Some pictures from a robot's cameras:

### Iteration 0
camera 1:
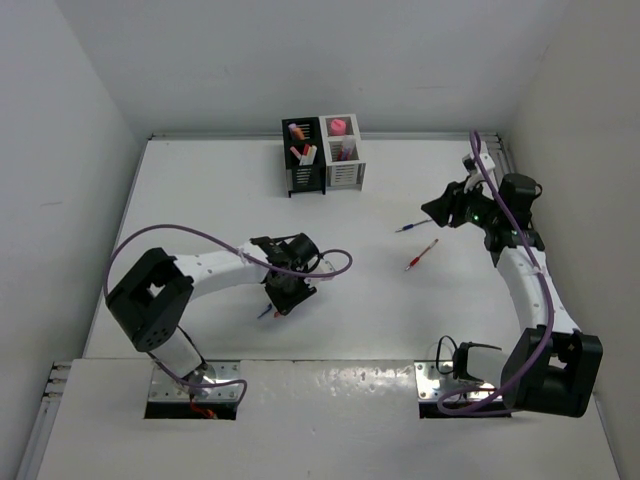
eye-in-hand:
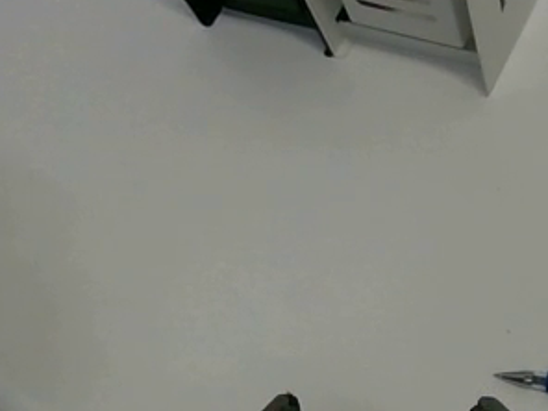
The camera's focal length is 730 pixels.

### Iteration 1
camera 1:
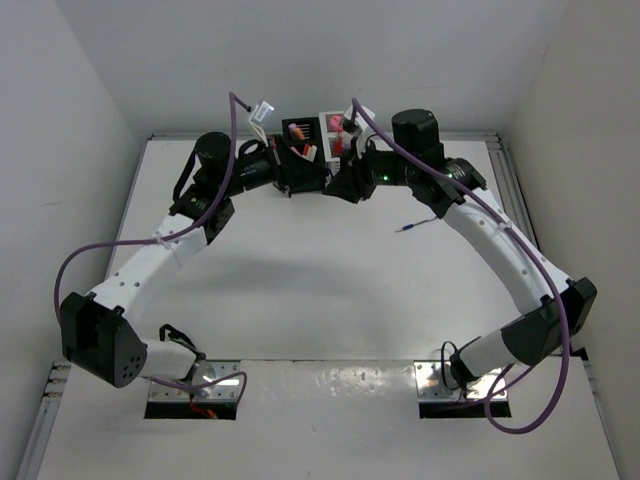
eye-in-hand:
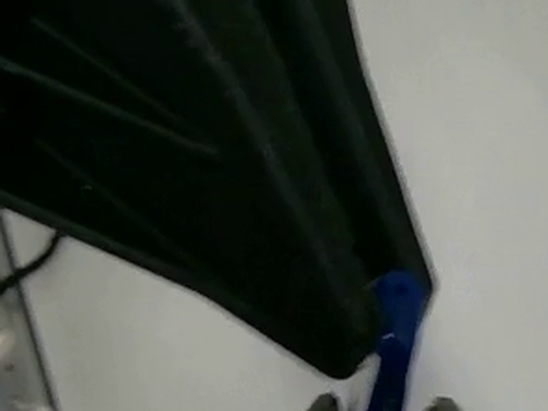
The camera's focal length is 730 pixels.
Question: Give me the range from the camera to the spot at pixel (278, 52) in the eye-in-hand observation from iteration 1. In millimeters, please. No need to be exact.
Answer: Somewhere near 113 mm.

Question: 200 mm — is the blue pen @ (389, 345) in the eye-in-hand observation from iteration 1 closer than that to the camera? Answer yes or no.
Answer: Yes.

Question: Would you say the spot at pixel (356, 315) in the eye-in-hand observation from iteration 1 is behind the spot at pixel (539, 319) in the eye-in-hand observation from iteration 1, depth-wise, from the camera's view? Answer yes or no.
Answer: No.

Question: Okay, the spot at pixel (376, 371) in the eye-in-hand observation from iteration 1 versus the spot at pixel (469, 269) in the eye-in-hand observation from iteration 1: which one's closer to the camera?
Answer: The closer one is the spot at pixel (376, 371) in the eye-in-hand observation from iteration 1.

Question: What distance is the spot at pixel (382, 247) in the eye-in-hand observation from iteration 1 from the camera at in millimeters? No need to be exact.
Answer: 111 mm.

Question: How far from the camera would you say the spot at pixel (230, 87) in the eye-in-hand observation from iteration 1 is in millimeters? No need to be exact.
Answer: Roughly 102 mm.

